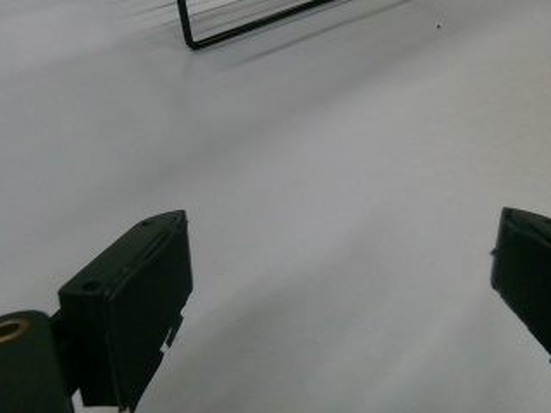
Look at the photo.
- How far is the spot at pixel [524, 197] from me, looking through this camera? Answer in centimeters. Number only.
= 16.3
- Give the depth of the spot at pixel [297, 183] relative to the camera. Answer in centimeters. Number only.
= 16.3
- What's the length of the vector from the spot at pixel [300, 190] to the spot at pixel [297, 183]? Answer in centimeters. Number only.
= 0.4
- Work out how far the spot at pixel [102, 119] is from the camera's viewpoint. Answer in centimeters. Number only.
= 18.0
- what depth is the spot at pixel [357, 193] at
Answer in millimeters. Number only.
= 161
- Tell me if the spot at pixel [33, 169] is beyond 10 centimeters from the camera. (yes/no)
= yes
